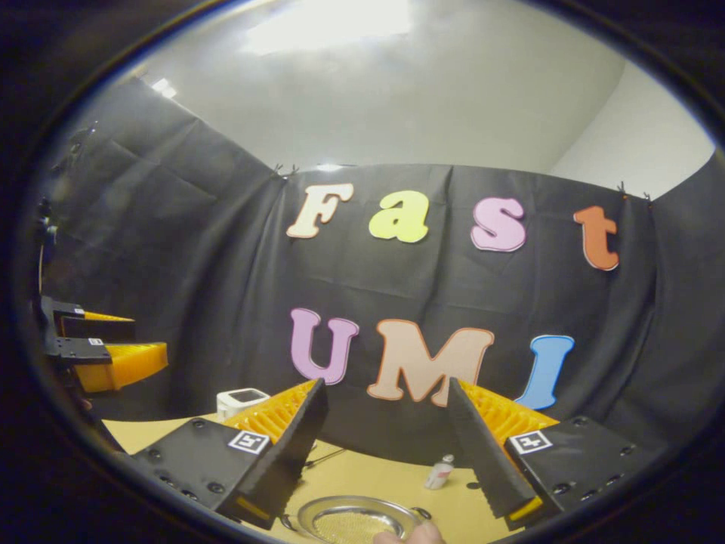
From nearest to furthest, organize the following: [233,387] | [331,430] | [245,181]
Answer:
[331,430] → [233,387] → [245,181]

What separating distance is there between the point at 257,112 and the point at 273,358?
208.9 cm

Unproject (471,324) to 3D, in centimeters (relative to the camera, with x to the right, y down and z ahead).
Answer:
(33.6, 18.5, 68.2)

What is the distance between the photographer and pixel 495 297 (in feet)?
2.23

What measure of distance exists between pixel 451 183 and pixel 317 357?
0.90m

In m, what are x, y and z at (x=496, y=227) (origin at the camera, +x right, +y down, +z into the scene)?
(0.464, -0.184, 0.744)

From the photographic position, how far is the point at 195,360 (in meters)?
0.77

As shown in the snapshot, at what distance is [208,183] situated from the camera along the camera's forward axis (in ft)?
2.97

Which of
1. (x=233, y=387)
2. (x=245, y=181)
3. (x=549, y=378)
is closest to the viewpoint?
(x=549, y=378)

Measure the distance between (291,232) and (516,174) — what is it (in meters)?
0.96

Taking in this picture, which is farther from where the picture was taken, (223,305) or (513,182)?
(223,305)

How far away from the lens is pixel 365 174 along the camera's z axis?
3.147ft

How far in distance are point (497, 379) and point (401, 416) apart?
1.129 ft

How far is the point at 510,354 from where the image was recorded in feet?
1.99

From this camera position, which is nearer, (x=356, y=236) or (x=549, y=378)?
(x=549, y=378)

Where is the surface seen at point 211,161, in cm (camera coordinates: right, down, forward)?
(-77.8, -62.7, 92.6)

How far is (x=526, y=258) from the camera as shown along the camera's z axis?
673mm

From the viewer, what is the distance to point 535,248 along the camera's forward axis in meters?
0.67

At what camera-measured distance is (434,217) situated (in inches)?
32.32

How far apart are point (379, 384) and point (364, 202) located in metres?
0.75

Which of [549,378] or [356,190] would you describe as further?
[356,190]

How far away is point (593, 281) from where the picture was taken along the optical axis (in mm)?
540

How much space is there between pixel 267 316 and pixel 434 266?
2.205ft
